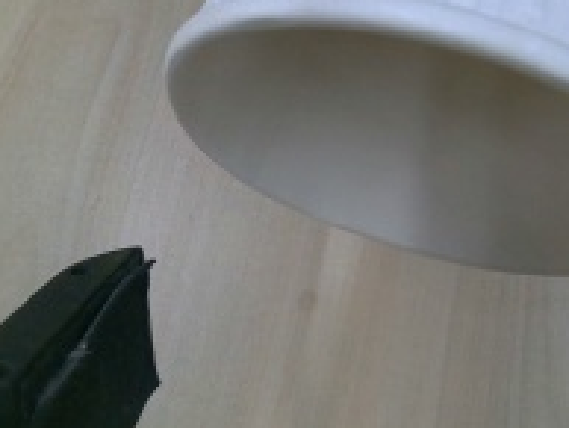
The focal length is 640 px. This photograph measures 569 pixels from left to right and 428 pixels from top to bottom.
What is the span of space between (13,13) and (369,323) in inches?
6.16

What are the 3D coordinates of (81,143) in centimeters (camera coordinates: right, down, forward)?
(-6.4, -2.2, 20.8)

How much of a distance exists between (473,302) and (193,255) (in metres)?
0.085

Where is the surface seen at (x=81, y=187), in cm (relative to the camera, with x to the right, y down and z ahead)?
(-6.2, -0.8, 20.3)

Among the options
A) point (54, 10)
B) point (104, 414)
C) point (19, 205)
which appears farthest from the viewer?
point (54, 10)

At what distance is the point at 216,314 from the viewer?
0.189m

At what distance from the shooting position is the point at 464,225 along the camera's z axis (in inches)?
4.26

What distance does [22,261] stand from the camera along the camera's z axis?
196mm

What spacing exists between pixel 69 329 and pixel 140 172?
0.132 m

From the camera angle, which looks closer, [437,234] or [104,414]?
[104,414]

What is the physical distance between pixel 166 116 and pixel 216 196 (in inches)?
1.26

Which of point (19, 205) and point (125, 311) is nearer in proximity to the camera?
point (125, 311)

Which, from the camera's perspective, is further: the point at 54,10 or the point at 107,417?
the point at 54,10

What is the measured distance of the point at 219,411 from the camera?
180 millimetres

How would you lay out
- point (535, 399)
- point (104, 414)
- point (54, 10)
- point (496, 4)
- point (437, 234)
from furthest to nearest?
point (54, 10)
point (535, 399)
point (437, 234)
point (104, 414)
point (496, 4)

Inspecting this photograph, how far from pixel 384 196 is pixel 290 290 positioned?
83 millimetres

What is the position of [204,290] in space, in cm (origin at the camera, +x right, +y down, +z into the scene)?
(-2.3, 2.3, 19.1)

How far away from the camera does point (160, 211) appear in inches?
7.87

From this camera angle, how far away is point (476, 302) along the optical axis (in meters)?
0.188

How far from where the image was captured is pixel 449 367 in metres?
0.182

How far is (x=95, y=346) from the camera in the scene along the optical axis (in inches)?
3.09

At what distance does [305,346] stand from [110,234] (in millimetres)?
68

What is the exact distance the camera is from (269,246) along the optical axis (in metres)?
0.195
